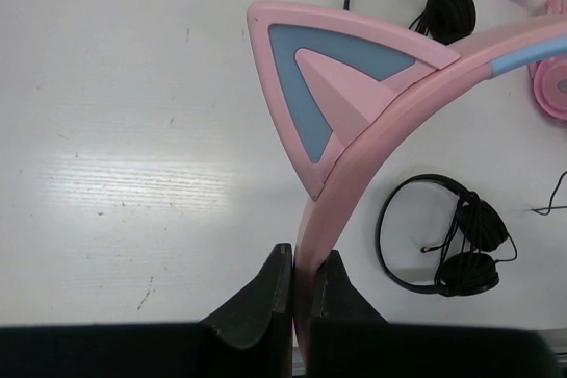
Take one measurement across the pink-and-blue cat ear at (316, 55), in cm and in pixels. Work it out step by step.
Real size: about 4.1 cm
Opposite edges: (263, 2), (376, 117)
Size in the image = sqrt((376 - 263)^2 + (117 - 2)^2) = 161 px
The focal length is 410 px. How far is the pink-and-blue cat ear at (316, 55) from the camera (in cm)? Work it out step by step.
Distance = focal length * real size / size in the image = 410 * 4.1 / 161 = 10.4 cm
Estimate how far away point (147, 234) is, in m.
0.46
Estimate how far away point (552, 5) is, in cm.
53.2
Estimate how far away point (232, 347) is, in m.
0.04
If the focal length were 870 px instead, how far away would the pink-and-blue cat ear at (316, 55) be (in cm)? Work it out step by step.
Distance = focal length * real size / size in the image = 870 * 4.1 / 161 = 22.2 cm
